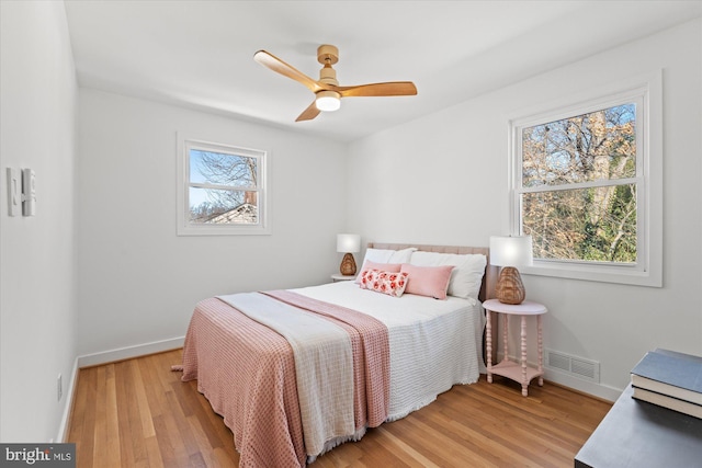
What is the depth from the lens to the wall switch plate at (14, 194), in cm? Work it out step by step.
Edges: (13, 167), (14, 216)
Physical size across the line of sight ≈ 14.2 cm
Apparent size = √((14 − 13)² + (216 − 167)²) = 49 px
Focal length ≈ 330 px
Depth = focal length × physical size ÷ apparent size = 330 × 14.2 ÷ 49 = 95.6 cm
